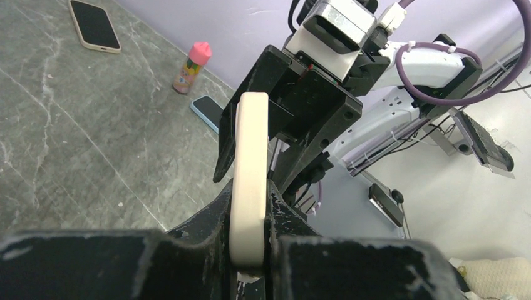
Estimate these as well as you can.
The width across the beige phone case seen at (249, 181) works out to 1.2 centimetres.
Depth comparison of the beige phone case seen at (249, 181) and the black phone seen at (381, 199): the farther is the black phone.
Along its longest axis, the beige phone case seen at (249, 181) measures 6.8 centimetres.
